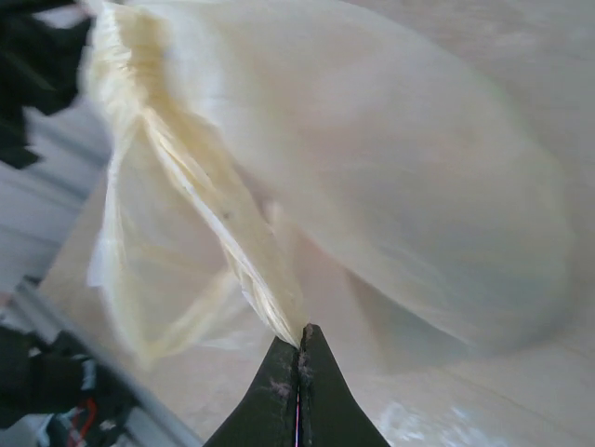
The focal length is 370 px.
Is the camera more than 700 mm away from point (530, 107)? no
From the camera, how far is point (222, 382)? Tell me briefly. The z-distance from the camera to point (222, 382) is 357 mm.
Find the distance between point (26, 276) and the camera. Tell me briefly. The camera sees point (26, 276) at a depth of 661 mm.
